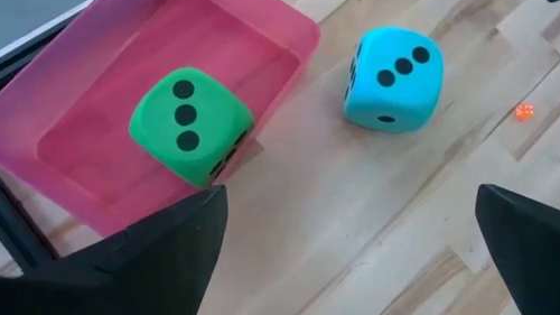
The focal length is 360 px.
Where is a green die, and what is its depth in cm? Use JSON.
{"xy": [190, 120], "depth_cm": 29.0}
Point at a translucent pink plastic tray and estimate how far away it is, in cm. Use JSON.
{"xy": [180, 15], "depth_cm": 39.8}
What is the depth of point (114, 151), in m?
0.35
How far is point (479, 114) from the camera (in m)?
0.42
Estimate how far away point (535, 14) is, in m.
0.47
